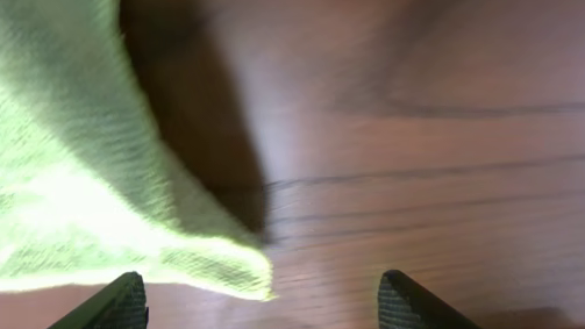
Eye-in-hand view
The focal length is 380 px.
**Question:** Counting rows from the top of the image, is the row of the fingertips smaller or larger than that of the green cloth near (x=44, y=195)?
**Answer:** larger

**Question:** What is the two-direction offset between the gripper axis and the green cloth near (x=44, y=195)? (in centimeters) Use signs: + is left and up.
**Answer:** +7.8, +0.2

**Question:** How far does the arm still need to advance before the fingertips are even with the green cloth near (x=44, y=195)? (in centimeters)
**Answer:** 4.8

